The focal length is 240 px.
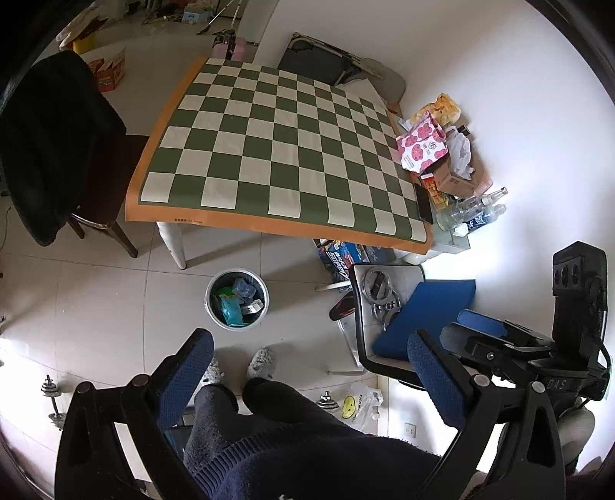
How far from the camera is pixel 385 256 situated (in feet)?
3.888

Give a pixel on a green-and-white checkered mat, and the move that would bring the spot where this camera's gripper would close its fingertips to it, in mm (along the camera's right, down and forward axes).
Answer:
(284, 154), offset (-58, -318, 426)

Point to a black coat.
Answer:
(50, 146)

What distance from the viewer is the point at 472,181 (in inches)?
26.95

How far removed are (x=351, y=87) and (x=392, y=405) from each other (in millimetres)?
1969

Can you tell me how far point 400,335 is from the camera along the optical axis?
78.9 cm

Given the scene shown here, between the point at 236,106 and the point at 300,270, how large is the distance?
2.955 ft

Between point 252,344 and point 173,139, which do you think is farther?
point 252,344

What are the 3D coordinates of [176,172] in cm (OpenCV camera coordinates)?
(-29.0, -20.2, 43.2)

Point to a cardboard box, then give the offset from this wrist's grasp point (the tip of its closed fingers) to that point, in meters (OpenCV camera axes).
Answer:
(459, 179), offset (0.549, -0.338, 0.540)

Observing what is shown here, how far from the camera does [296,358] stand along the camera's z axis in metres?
1.139

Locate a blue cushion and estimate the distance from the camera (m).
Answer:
[423, 315], 0.818 m

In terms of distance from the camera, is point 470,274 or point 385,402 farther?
point 385,402

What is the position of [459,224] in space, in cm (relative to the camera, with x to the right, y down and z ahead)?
(56.3, -14.4, 72.5)

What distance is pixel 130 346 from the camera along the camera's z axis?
82.7 centimetres

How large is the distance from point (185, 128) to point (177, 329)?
871mm

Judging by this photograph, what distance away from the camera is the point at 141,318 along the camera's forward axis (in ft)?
2.917

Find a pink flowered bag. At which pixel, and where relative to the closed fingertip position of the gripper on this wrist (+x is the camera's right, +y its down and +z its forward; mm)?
(422, 145), offset (400, -443, 537)

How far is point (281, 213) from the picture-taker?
0.505 metres

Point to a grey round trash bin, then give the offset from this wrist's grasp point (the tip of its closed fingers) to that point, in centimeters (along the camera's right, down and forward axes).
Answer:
(237, 298), offset (-27.5, 10.2, 75.4)

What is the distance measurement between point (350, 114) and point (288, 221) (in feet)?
1.822

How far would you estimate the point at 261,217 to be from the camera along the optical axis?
19.23 inches

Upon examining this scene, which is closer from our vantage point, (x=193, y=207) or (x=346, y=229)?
(x=193, y=207)
